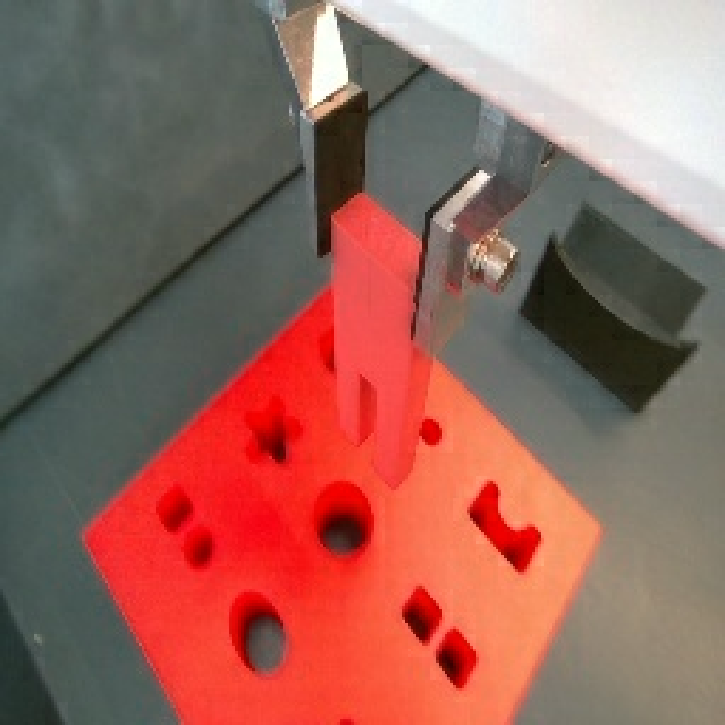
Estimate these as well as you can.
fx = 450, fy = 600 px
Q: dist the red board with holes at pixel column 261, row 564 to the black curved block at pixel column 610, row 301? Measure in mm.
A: 357
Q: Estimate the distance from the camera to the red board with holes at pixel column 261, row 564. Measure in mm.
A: 262
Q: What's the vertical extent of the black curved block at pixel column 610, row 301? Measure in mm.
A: 62
